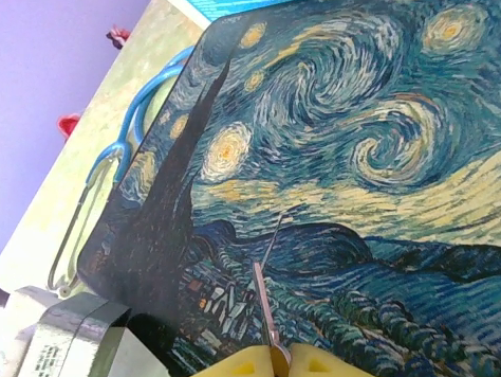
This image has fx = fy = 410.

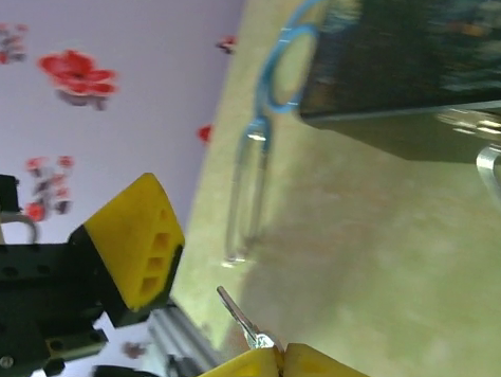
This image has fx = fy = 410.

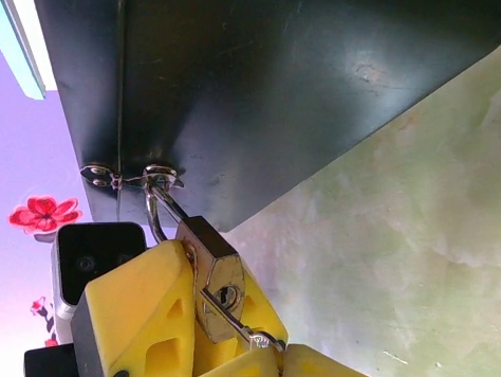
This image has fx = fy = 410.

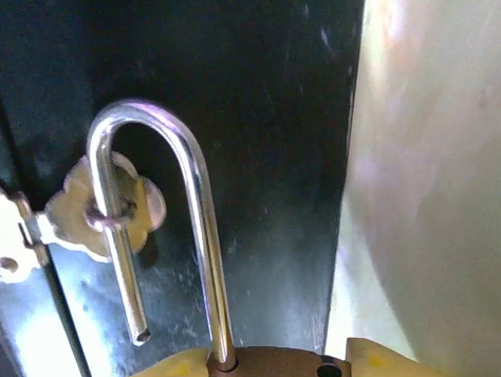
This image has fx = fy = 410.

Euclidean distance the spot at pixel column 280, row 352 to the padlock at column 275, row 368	0.007m
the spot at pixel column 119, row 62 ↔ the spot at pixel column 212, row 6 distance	0.020m
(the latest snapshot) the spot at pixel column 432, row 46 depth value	0.067m
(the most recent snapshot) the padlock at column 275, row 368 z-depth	0.078m
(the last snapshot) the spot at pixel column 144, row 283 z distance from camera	0.097m
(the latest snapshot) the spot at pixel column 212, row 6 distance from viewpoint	0.076m
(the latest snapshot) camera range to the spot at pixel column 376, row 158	0.089m
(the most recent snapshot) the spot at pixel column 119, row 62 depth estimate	0.078m
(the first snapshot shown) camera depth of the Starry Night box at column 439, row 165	0.116m
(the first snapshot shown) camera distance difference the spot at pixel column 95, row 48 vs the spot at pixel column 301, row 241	0.583m
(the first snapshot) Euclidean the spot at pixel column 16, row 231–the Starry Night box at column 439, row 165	0.641m
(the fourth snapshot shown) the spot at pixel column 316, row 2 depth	0.079m
